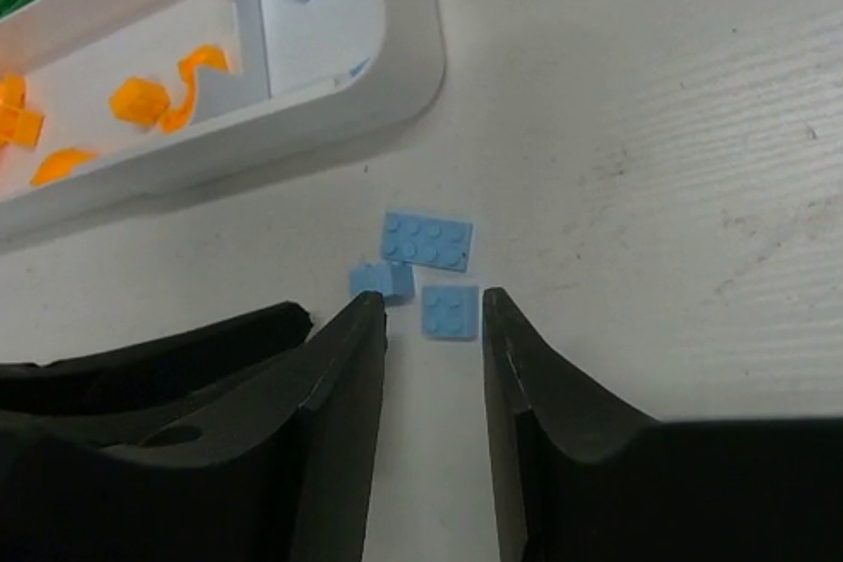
To line up with the shallow white plastic tray at [318, 90], the gripper should sidestep left.
Since the small blue brick at [450, 306] won't move, the shallow white plastic tray at [318, 90] must go to the right in the image to meet it.
For the shallow white plastic tray at [318, 90] versus the small blue brick at [450, 306] in the camera frame, the vertical direction is up.
